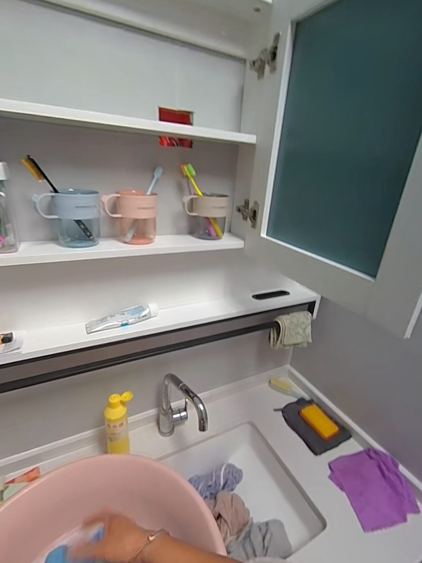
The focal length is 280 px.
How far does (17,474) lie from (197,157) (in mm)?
902

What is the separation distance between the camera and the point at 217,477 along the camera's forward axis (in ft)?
2.694

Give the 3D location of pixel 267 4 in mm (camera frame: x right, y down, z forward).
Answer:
(106, -520, 526)

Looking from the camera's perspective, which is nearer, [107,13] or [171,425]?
[107,13]

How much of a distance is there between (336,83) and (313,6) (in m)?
0.120

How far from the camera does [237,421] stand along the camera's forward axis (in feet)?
3.002

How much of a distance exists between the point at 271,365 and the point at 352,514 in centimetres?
54.9

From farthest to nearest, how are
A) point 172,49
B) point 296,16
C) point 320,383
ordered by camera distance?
point 320,383 > point 172,49 > point 296,16

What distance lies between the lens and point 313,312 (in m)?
0.911

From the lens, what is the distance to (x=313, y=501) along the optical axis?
2.295ft

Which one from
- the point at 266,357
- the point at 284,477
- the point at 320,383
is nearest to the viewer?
the point at 284,477

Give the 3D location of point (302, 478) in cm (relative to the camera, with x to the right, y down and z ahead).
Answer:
(24.3, 52.3, 74.3)

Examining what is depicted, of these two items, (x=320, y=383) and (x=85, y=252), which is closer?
(x=85, y=252)

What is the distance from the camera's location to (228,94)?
65.0cm

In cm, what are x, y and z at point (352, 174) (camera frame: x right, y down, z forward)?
(23.1, -17.5, 45.7)

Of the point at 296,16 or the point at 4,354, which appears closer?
the point at 296,16

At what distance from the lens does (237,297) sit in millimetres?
837

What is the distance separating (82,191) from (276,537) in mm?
880

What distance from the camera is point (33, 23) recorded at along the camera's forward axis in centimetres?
50.9

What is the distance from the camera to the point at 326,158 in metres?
0.513

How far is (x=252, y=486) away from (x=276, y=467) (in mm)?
106

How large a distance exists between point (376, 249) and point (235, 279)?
47.0cm

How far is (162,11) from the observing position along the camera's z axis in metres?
0.559
